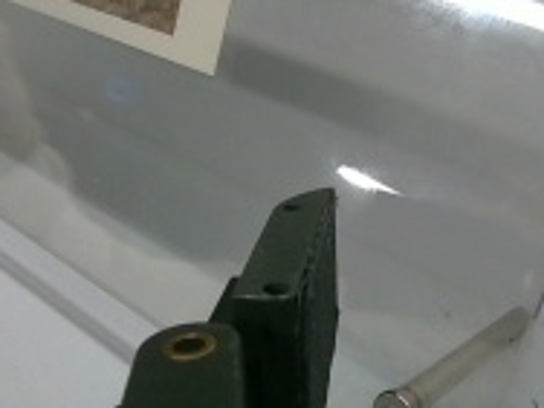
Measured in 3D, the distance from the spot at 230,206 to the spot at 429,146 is three inches.
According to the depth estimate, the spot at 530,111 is seven inches from the camera.
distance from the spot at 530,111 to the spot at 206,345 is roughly six inches
